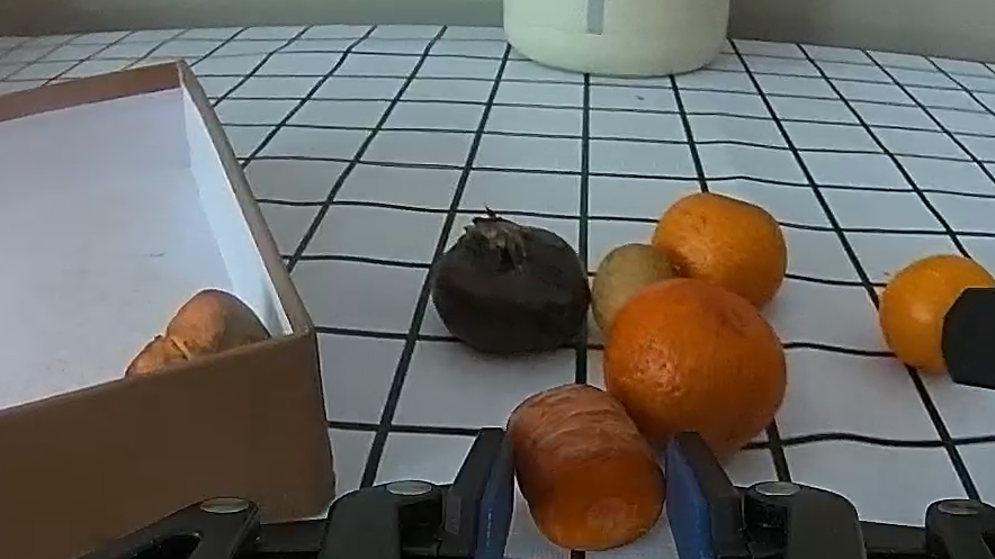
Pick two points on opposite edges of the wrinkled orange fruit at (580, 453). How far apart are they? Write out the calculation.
Real size ≈ 3.2 cm
Edge pixels: (557, 388), (615, 548)
Size in pixels = √((615 − 557)² + (548 − 388)²) = 170 px
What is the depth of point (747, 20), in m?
0.570
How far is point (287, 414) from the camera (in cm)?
15.2
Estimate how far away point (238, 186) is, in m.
0.210
